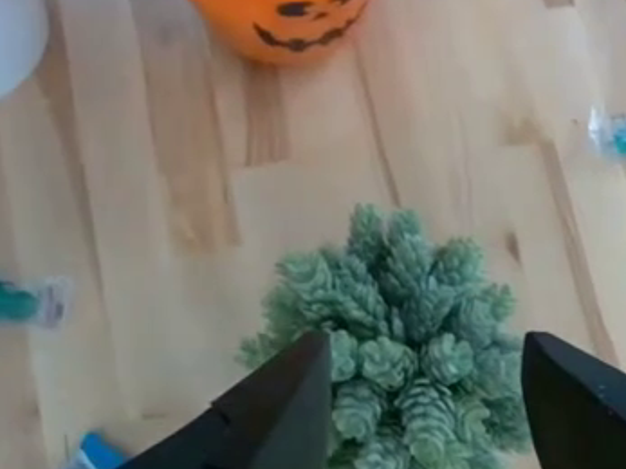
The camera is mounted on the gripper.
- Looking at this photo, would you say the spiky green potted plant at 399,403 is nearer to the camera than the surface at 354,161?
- yes
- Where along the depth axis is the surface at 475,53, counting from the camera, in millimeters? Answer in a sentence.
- In this image, the depth of the surface at 475,53 is roughly 404 mm.
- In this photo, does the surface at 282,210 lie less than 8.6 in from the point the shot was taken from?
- no
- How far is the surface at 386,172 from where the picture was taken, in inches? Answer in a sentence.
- In this image, the depth of the surface at 386,172 is roughly 15.2 in.
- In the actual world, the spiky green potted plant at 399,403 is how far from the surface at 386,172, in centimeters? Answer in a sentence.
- A string stretched from the spiky green potted plant at 399,403 to the surface at 386,172 would measure 19.1 cm.
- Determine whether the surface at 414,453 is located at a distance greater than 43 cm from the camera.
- no
